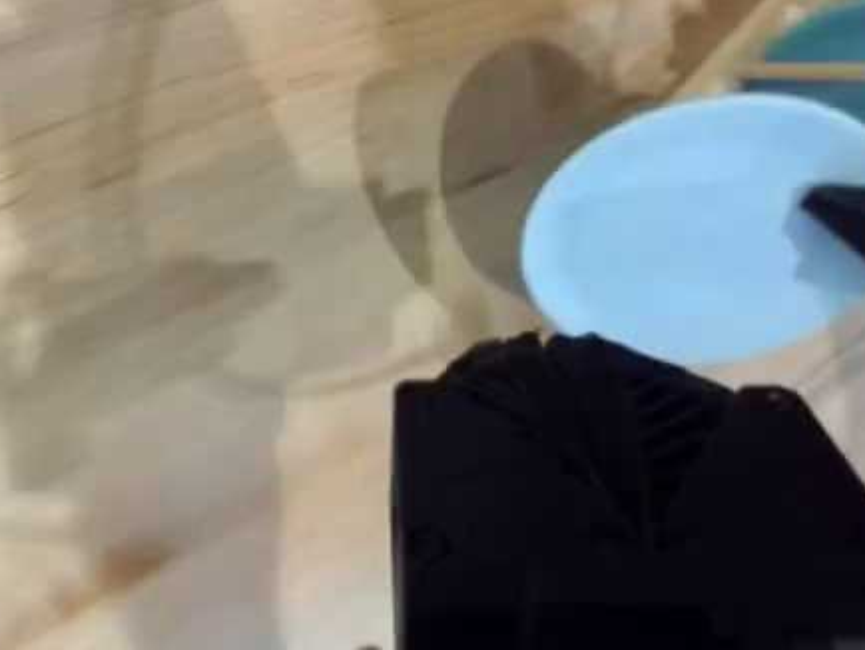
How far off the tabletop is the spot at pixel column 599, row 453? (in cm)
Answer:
~16.3 centimeters
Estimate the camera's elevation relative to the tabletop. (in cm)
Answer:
~23.4 centimeters
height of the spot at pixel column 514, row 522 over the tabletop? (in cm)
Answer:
~17.0 centimeters
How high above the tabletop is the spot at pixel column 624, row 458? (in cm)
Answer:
~16.5 centimeters
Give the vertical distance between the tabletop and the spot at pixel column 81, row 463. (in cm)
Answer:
~0.0 centimeters
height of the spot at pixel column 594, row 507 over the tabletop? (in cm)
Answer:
~17.2 centimeters
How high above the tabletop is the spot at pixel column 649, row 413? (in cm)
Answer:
~15.9 centimeters
